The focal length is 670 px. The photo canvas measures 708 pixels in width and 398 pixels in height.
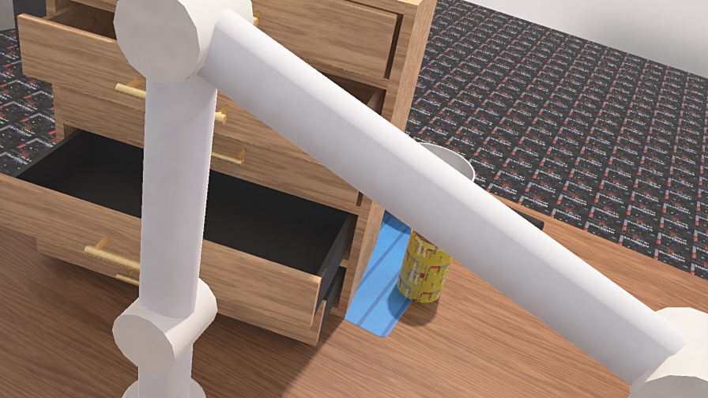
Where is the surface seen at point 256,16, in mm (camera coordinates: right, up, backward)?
(-115, 215, -795)

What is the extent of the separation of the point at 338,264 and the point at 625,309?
1.615 feet

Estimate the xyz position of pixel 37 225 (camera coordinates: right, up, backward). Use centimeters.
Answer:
(-41.6, -3.5, -88.4)

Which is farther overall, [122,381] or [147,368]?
[122,381]

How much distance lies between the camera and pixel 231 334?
3.174 feet

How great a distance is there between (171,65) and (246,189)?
0.51 meters

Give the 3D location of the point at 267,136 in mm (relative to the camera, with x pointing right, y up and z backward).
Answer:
(-104, 75, -809)

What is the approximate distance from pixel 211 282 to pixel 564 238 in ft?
2.52

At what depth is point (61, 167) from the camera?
0.99 meters

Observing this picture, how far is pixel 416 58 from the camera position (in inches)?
35.99

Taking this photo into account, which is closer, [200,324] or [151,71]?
[151,71]

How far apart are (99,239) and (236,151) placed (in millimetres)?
211

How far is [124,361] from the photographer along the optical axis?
895 millimetres

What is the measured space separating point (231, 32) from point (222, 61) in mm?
23

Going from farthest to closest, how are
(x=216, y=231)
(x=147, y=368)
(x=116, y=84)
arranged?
(x=216, y=231), (x=116, y=84), (x=147, y=368)

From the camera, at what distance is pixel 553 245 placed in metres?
0.52

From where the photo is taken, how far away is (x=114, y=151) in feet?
3.45

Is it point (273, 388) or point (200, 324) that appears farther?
point (273, 388)

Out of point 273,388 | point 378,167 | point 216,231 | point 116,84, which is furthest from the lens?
point 216,231

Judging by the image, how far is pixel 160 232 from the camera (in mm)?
632

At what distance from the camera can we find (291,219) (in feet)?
3.36

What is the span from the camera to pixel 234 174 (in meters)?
0.95

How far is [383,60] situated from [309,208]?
293 millimetres
